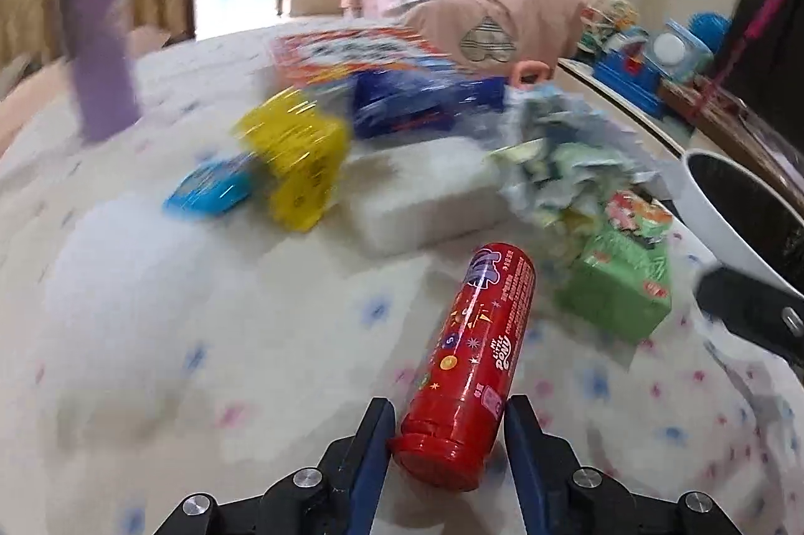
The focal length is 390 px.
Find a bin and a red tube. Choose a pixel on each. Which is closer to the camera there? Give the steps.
Bin: at (757, 224), depth ≈ 30.7 cm
Red tube: at (474, 361), depth ≈ 11.1 cm
Compare the depths: 11.1 < 30.7
Answer: red tube
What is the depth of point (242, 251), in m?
0.161
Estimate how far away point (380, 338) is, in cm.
14.9
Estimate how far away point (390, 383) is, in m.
0.138
